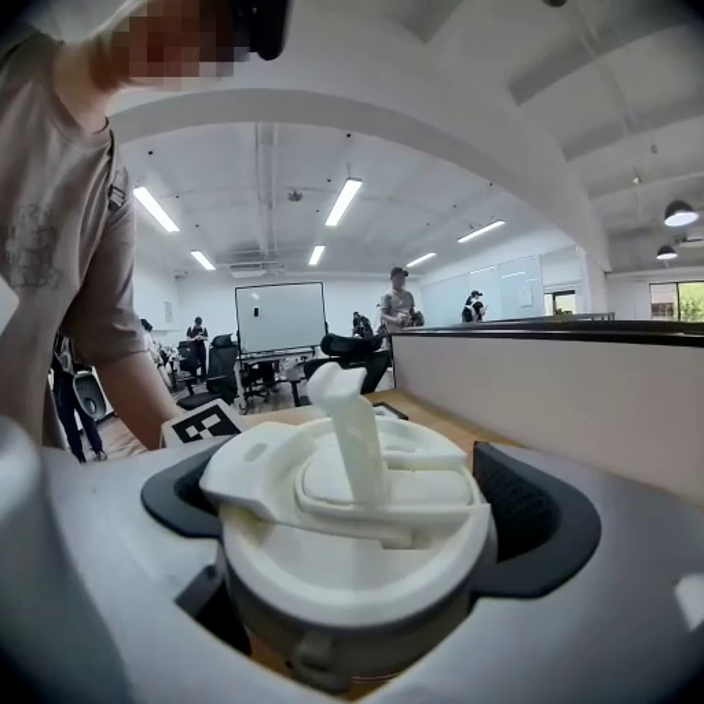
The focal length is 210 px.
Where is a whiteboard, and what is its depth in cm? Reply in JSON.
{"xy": [279, 316], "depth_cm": 272.6}
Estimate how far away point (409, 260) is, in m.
6.75
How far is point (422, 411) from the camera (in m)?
0.64
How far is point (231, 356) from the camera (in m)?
2.22
